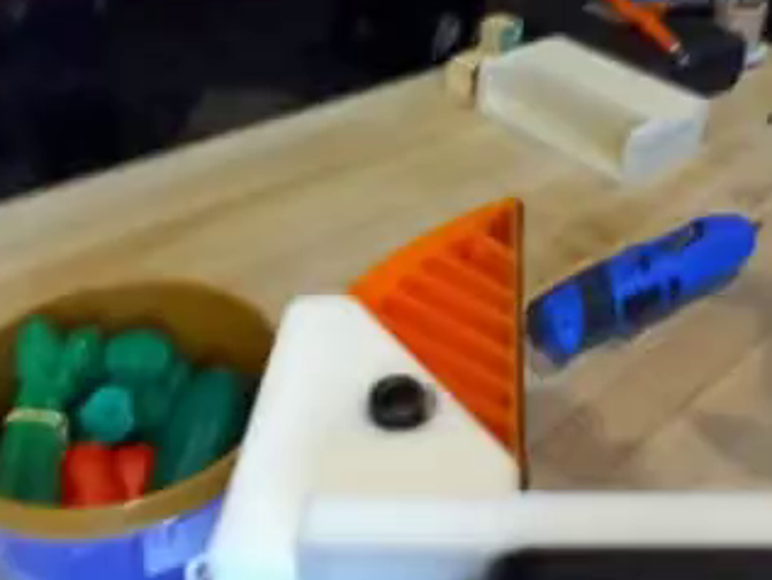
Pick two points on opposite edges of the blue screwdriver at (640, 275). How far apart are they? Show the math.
Actual size ≈ 5.2 cm
Edge pixels: (627, 248), (661, 318)
Size in pixels = √((661 − 627)² + (318 − 248)²) = 78 px
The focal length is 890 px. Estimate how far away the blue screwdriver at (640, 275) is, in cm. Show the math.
Depth = focal length × actual size / size in pixels = 890 × 5.2 / 78 = 59.3 cm
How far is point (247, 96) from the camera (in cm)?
258.8
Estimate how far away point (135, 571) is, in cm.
34.7
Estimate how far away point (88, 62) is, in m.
1.651
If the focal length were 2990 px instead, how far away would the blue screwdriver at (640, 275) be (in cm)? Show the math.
Depth = focal length × actual size / size in pixels = 2990 × 5.2 / 78 = 199.3 cm
